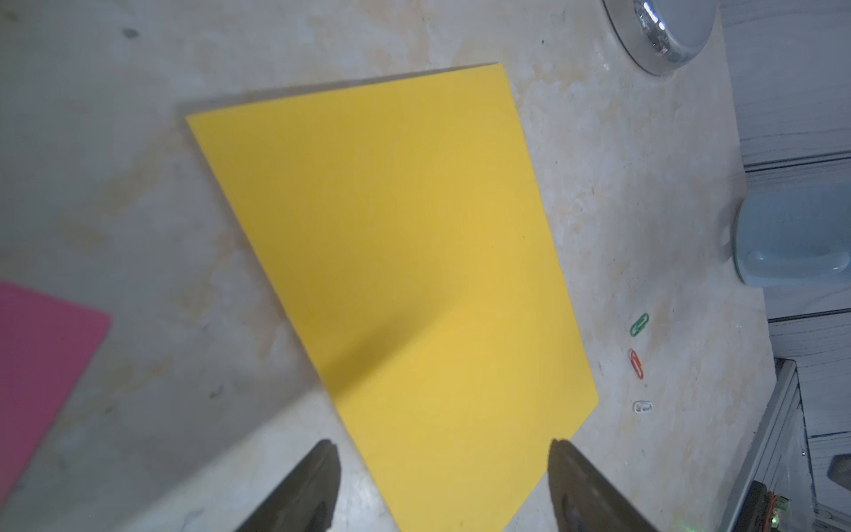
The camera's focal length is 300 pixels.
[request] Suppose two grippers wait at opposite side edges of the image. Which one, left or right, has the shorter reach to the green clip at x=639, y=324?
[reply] Right.
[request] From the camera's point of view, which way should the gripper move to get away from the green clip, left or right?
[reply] Left.
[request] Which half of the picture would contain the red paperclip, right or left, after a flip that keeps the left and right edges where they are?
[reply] Right.
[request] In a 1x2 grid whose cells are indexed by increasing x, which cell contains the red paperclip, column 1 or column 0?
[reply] Column 1.
